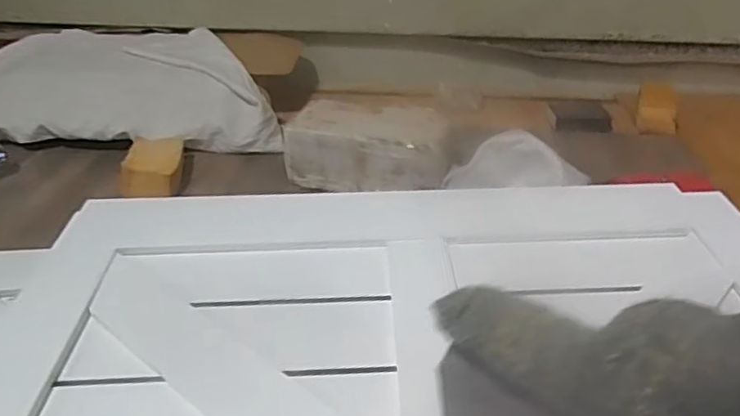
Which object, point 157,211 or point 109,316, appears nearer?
point 109,316

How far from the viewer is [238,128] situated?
1.002 m

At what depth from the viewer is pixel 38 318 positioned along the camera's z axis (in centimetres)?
39.1

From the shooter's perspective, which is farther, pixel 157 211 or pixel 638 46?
pixel 638 46

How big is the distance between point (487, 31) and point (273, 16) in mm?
431

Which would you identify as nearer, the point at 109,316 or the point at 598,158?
the point at 109,316

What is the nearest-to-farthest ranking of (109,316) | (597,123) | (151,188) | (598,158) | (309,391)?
(309,391), (109,316), (151,188), (598,158), (597,123)

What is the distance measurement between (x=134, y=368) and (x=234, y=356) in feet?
0.151

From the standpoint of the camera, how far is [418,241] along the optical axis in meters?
0.365

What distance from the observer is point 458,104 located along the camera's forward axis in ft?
3.665

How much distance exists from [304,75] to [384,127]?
0.470 metres

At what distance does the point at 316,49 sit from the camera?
1.262 metres

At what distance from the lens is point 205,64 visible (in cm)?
105.7

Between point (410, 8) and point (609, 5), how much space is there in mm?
386

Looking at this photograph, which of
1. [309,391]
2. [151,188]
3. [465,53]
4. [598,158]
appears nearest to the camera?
[309,391]

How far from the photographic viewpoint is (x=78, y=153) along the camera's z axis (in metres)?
1.075

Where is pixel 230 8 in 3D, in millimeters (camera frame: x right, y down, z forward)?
(-277, -401, 1235)

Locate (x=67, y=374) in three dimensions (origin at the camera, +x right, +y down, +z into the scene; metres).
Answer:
(-0.138, 0.076, 0.293)

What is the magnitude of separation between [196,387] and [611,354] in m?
0.196

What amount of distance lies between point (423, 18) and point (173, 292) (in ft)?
3.224

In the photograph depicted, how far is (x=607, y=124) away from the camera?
1074 millimetres

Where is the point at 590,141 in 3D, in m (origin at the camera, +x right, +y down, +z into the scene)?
(0.379, -0.114, 1.036)

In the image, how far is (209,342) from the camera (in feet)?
0.990
